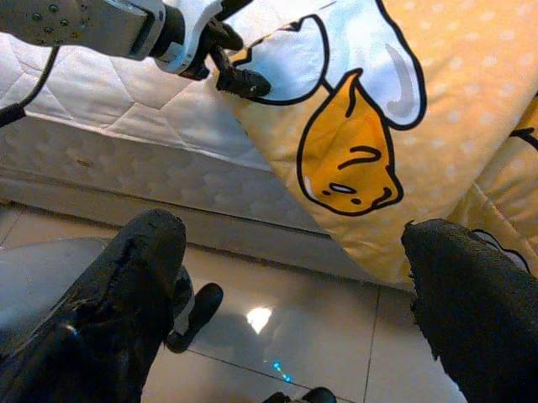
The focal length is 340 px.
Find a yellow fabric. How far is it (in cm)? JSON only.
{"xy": [368, 168], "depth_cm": 36.7}
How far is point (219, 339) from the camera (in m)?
0.810
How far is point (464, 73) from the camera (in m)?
0.308
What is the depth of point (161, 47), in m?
0.297
